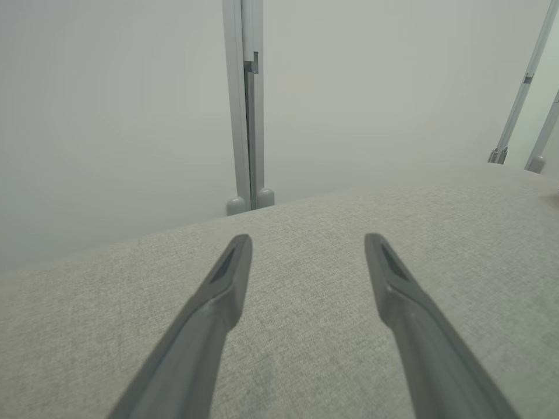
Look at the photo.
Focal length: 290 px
Taking depth into account, the spot at pixel [227, 85] and the spot at pixel [361, 39] are 30.1 cm apart.
The distance separating the spot at pixel [383, 112] and the spot at pixel [517, 102] is roughly 56.9 cm.
From the lens, the spot at pixel [361, 39] is about 58.0 cm away.
